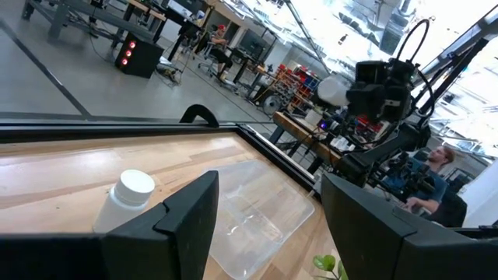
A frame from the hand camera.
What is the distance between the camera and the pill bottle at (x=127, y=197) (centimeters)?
24.9

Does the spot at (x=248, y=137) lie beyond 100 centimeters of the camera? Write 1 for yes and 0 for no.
0

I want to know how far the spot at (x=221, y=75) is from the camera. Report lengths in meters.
4.712

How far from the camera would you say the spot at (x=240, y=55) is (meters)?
4.654

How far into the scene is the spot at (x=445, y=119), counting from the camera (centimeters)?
383.1

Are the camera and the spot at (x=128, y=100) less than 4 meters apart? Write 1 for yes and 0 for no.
1

